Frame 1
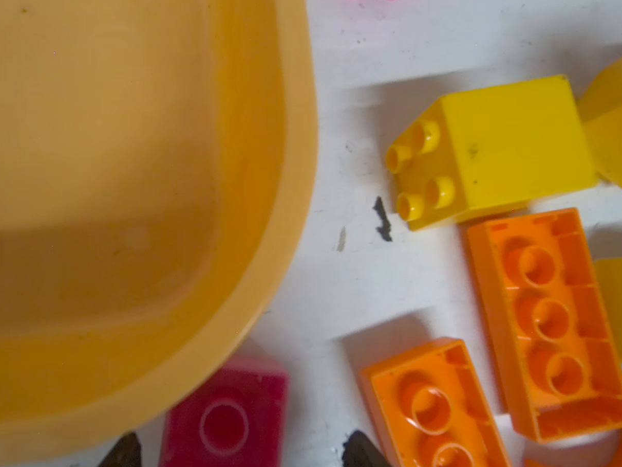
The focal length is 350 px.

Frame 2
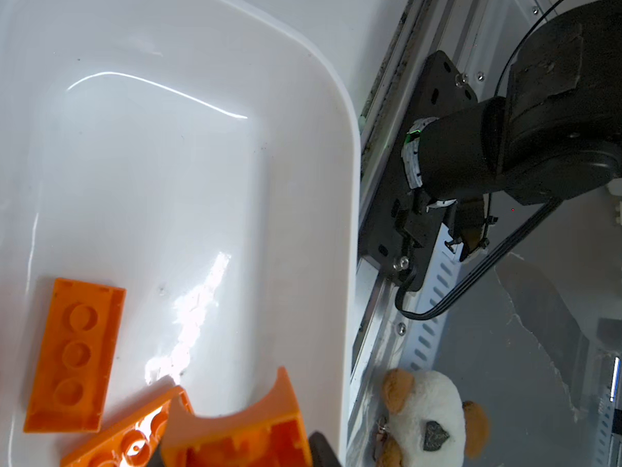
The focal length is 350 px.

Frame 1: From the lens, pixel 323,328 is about 12.1 cm away.
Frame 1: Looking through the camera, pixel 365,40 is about 14.4 cm away.
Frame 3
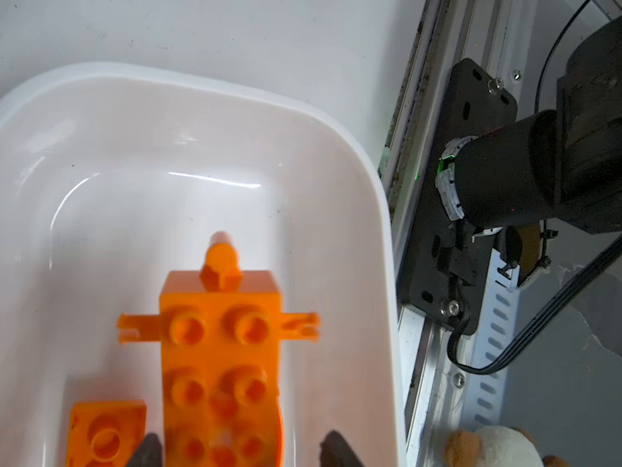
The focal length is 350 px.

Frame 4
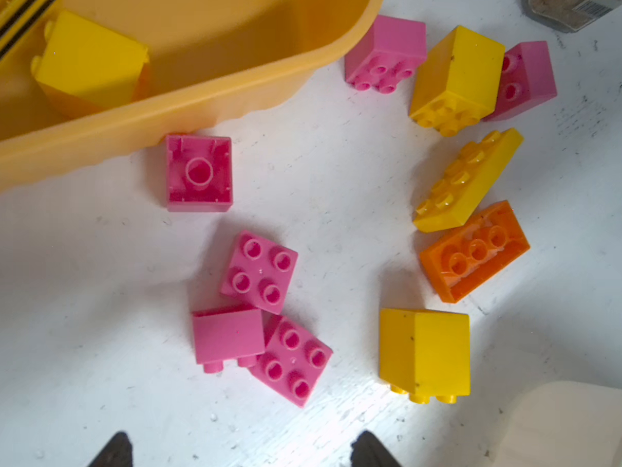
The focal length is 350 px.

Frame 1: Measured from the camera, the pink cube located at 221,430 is 9.1 cm away.
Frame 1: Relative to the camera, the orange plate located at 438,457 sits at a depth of 11.1 cm.
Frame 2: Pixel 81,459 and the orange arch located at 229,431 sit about 12.9 cm from each other.
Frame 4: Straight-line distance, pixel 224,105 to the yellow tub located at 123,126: 4.6 cm.
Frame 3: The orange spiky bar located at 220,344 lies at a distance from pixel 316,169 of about 11.8 cm.
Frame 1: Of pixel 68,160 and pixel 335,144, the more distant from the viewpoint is pixel 335,144.
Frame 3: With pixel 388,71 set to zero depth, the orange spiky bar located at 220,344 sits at -20.4 cm.
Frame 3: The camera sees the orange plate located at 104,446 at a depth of 13.0 cm.
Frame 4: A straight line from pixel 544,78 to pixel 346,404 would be 20.9 cm long.
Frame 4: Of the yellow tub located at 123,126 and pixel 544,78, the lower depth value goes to the yellow tub located at 123,126.
